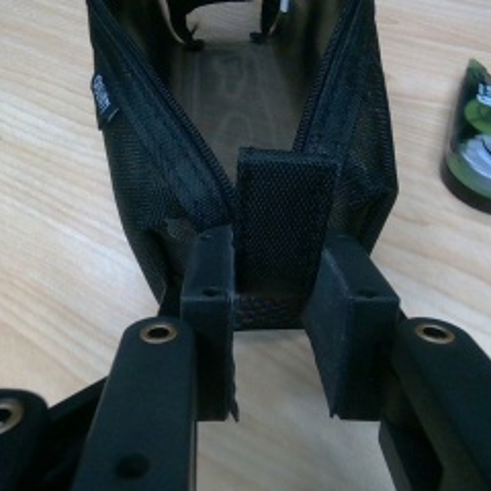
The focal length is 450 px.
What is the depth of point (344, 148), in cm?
9.8
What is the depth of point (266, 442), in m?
0.128
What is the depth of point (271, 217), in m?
0.088
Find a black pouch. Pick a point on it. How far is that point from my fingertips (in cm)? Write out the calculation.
Where the fingertips would meet: pixel (261, 271), depth ≈ 11.2 cm
Black pouch: pixel (244, 121), depth ≈ 21.9 cm
Ahead = object depth - fingertip depth = 21.9 - 11.2 = 10.7 cm
Right of the fingertips ≈ 0.0 cm
Down from the fingertips ≈ -6.7 cm
Distance = sqrt(ahead^2 + right^2 + down^2) = sqrt(10.7^2 + 0.0^2 + (-6.7)^2) = 12.6 cm
